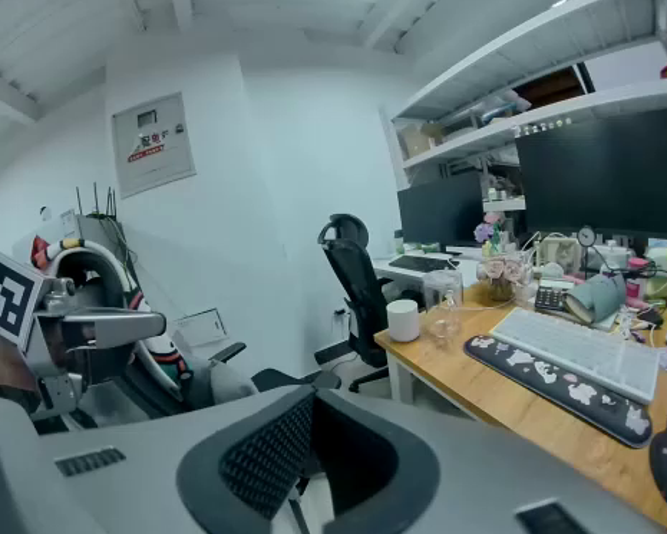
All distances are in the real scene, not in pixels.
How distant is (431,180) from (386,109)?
70.9 cm

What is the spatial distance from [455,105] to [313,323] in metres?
2.064

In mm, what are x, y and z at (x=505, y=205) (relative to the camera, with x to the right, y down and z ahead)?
(943, -344, 1013)

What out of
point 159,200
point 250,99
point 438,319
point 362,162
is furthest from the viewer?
point 362,162

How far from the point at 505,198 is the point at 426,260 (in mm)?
626

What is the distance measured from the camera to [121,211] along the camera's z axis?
88.8 cm

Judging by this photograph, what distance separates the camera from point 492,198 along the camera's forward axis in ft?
3.624

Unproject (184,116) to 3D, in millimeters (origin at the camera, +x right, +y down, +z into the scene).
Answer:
(-848, -897, 967)

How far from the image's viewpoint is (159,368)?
34.8cm

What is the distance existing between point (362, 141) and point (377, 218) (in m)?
0.623

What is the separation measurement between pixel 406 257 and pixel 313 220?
65.8cm

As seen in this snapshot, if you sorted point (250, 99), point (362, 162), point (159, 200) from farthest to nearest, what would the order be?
point (362, 162)
point (250, 99)
point (159, 200)

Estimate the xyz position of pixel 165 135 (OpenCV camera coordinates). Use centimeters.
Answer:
(-94.1, -77.6, 94.0)

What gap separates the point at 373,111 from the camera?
63.32 inches

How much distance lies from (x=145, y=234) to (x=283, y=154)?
3.188 ft

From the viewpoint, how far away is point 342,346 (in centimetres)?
166.4

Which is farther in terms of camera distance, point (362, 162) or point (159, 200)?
point (362, 162)

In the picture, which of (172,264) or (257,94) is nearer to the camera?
(172,264)

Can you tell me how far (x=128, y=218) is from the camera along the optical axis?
0.911 metres

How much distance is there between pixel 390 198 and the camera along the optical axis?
1733mm

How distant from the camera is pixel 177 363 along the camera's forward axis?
37.8 centimetres

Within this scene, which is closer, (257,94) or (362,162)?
(257,94)

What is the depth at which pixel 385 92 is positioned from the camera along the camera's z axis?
5.403ft
